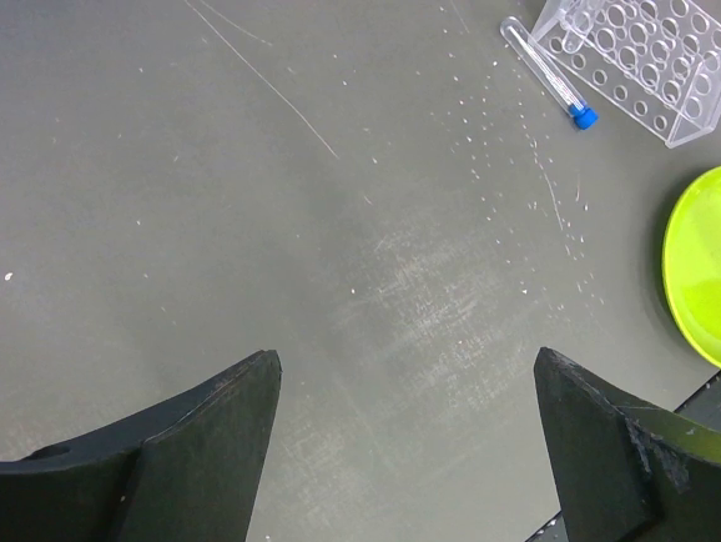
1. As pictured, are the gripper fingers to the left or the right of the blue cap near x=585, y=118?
left
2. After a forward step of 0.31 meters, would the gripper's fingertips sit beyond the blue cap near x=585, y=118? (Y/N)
Y
